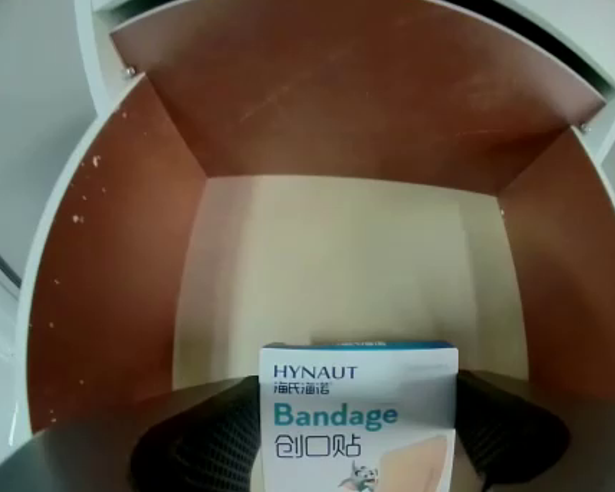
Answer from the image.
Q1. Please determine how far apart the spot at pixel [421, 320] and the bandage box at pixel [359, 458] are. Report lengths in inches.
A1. 3.7 in

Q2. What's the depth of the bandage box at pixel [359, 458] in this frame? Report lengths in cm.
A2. 6.9 cm

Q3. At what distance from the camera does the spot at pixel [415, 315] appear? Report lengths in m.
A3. 0.131 m

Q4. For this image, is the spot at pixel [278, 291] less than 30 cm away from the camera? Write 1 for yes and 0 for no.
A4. 1

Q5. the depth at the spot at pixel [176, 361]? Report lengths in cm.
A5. 13.9 cm

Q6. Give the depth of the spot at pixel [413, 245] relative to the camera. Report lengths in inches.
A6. 5.9 in

